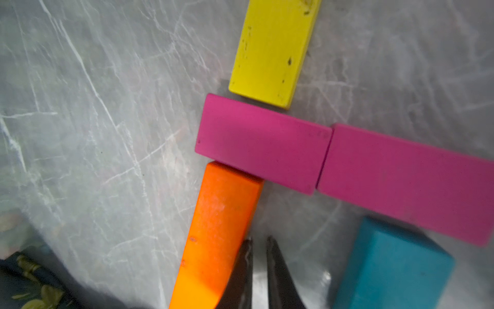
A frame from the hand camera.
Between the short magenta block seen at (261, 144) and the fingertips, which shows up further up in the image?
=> The short magenta block seen at (261, 144).
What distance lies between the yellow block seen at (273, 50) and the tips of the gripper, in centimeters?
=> 9.3 centimeters.
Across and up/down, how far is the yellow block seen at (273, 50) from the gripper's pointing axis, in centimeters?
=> Right 0.8 centimeters, up 9.0 centimeters.
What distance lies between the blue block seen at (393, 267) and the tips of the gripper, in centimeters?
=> 6.2 centimeters.
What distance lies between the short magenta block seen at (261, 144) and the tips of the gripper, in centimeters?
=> 5.6 centimeters.
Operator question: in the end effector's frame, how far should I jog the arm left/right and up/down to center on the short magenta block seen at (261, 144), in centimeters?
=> Right 0.3 centimeters, up 5.6 centimeters.
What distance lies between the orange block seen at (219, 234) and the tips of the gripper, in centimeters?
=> 2.2 centimeters.
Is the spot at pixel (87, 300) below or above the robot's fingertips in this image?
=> Below.
